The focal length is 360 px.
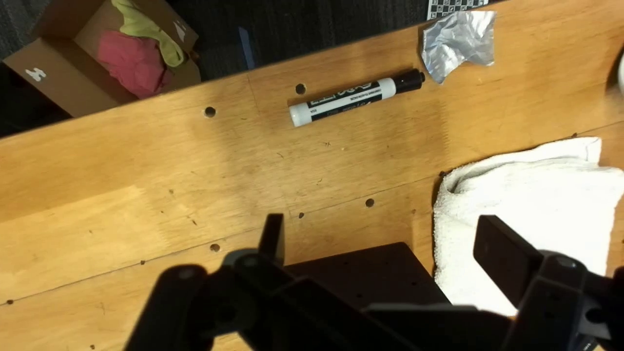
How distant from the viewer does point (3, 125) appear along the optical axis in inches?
38.96

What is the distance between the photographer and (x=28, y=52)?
808mm

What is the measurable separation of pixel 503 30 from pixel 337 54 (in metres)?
0.153

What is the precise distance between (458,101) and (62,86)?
35.33 inches

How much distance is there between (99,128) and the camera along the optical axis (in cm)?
29.9

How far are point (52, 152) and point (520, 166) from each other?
43.1cm

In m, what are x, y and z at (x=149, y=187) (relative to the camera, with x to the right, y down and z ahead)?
(-0.147, 0.009, 0.322)

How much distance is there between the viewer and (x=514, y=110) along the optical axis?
0.348 metres

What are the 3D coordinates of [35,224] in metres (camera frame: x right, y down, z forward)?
(-0.248, 0.042, 0.319)

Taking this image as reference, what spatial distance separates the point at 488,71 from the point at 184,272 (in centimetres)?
32.6

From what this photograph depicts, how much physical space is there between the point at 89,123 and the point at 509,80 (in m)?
0.375

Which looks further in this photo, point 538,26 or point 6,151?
point 538,26

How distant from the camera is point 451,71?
0.314m

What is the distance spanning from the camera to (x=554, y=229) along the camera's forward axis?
15.27 inches

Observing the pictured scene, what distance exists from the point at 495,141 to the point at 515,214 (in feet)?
0.263

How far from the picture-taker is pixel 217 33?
1042mm

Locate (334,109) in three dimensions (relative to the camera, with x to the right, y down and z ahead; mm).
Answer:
(18, -58, 307)

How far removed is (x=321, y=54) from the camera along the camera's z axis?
0.305 meters

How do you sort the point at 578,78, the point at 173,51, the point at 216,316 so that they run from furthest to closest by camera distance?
the point at 173,51
the point at 578,78
the point at 216,316

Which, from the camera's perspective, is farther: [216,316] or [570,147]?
[570,147]

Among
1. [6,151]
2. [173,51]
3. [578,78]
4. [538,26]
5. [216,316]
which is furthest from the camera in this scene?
[173,51]

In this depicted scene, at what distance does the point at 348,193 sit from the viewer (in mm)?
353

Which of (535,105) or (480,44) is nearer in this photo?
(480,44)
